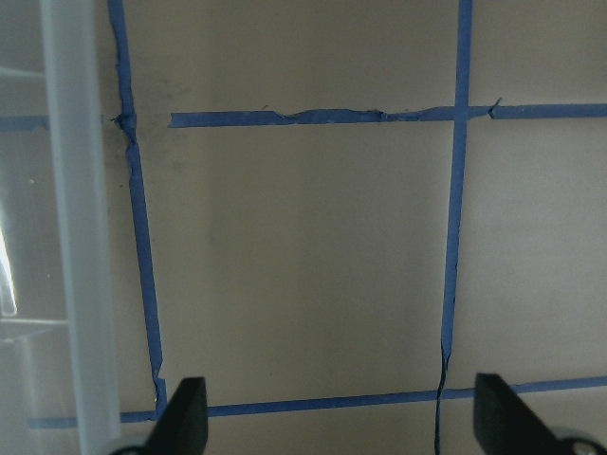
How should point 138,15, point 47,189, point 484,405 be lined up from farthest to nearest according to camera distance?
1. point 47,189
2. point 138,15
3. point 484,405

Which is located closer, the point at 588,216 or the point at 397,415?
the point at 588,216

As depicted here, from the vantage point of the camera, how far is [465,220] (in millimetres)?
346

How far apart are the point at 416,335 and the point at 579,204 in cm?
16.8

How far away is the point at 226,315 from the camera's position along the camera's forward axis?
350mm

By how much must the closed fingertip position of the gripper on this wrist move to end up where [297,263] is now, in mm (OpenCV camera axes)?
(-20, -29, 185)

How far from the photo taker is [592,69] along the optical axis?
0.324 metres

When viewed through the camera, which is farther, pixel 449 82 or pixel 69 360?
pixel 69 360

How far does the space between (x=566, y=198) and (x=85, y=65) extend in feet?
1.217

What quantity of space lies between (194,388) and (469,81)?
28.5cm

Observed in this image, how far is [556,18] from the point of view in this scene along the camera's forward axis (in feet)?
1.027

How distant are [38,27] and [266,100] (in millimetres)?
158

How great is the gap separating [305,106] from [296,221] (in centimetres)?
8.5

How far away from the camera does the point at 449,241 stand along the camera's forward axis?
0.350 metres

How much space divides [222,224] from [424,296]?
0.173 meters

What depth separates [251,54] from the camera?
0.304 m

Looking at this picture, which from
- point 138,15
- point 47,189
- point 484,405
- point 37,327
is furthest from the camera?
point 37,327

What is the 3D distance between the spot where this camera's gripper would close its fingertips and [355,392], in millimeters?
235

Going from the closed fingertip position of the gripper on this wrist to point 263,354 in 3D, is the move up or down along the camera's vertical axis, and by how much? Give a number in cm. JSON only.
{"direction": "down", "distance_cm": 4.8}

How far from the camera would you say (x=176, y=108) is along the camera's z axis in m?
0.309

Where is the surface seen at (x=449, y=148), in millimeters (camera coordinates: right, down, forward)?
(106, -58, 331)

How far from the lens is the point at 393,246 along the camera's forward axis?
347mm

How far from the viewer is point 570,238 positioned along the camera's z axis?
35.7 centimetres

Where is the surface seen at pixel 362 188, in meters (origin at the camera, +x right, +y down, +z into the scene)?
(0.041, -0.028, 0.333)

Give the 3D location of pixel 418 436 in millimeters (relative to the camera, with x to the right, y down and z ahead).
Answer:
(98, 191, 394)

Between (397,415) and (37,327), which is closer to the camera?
(37,327)

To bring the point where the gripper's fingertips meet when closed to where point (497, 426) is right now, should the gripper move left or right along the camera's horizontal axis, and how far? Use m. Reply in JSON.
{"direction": "right", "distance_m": 0.044}
